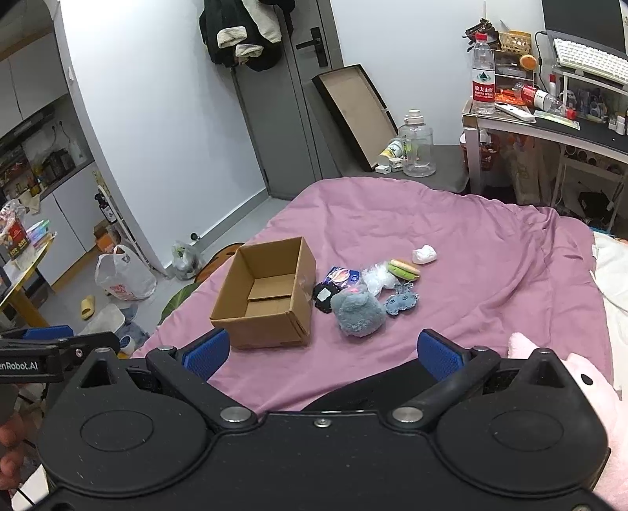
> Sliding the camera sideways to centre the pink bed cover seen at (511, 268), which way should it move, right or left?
Right.
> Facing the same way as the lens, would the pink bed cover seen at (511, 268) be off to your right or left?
Right.
